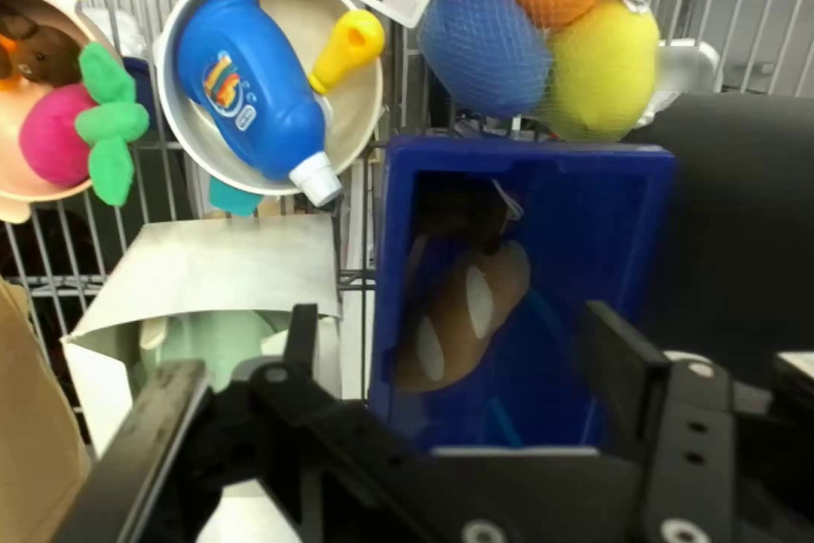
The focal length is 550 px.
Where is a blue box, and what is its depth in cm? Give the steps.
Location: (590, 189)
Edges: (376, 287), (640, 303)
Apparent size = √((640 − 376)² + (303 − 287)²) = 264 px
Actual size ≈ 14.4 cm
Distance from the camera = focal length × actual size ÷ apparent size = 550 × 14.4 ÷ 264 = 30.0 cm
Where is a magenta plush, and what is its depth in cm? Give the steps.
Location: (54, 148)
Edges: (50, 183), (61, 87)
Apparent size = √((61 − 50)² + (183 − 87)²) = 97 px
Actual size ≈ 5.5 cm
Distance from the camera = focal length × actual size ÷ apparent size = 550 × 5.5 ÷ 97 = 31.2 cm
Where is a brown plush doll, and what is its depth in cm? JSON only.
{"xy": [44, 59], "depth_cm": 31.5}
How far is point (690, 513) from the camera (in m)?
0.073
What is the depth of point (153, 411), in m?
0.107
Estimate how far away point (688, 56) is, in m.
0.807
